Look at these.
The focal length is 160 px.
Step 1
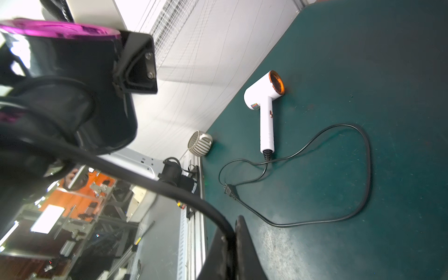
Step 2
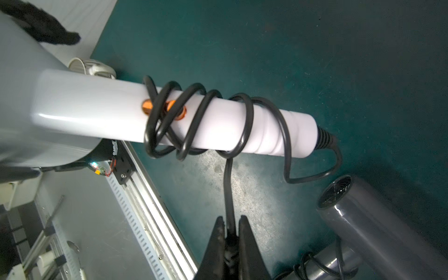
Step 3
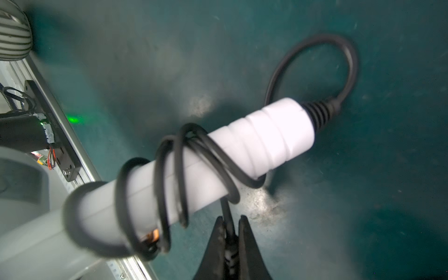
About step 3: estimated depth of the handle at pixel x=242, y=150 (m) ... 0.081
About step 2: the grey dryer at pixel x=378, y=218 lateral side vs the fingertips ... right
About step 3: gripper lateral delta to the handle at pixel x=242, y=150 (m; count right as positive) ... +0.006
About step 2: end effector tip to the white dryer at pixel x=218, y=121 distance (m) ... 0.060
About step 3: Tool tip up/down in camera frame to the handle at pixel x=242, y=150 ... up
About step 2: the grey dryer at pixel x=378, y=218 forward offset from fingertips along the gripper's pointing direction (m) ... 0.064
